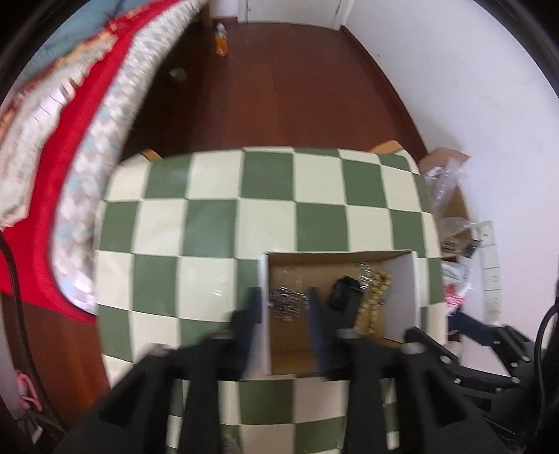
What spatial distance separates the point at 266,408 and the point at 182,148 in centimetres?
89.4

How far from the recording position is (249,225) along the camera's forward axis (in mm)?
273

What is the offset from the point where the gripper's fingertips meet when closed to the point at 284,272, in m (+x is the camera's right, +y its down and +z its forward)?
(0.005, 0.009, 0.132)

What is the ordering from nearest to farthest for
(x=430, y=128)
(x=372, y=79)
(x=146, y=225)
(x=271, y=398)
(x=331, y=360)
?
1. (x=331, y=360)
2. (x=271, y=398)
3. (x=146, y=225)
4. (x=430, y=128)
5. (x=372, y=79)

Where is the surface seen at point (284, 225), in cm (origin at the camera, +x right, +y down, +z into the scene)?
(0.4, -1.5, 27.8)

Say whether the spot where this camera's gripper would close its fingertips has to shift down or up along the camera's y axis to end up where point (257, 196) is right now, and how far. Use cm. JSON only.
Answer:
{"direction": "up", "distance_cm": 8.9}

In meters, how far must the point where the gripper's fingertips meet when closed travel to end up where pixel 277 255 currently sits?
0.080

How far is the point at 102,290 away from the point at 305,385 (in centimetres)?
31.4

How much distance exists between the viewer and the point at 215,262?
10.12 inches

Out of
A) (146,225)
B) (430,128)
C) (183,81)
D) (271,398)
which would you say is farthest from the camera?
(183,81)

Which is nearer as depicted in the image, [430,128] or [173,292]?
[173,292]

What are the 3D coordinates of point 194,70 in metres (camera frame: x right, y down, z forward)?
(-0.504, -0.972, 0.890)

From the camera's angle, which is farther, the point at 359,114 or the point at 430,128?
the point at 359,114

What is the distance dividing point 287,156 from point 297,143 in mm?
593

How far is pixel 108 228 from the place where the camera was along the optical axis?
245 millimetres

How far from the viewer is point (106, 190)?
258 millimetres

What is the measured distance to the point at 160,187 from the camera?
27.0 centimetres

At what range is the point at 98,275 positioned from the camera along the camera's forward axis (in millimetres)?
228

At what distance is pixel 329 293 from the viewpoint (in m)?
0.263

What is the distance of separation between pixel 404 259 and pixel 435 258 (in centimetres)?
13.2

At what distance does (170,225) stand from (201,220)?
1.75 inches

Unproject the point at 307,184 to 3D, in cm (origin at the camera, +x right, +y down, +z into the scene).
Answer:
(3.8, -7.4, 29.6)

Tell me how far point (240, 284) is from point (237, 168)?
0.159 meters

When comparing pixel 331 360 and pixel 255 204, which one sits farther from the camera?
pixel 255 204

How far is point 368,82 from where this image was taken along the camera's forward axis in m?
1.028

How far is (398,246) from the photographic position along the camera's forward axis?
0.293 meters

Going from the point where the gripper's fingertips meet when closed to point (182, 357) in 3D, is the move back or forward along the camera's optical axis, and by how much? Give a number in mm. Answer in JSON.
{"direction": "back", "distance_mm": 62}
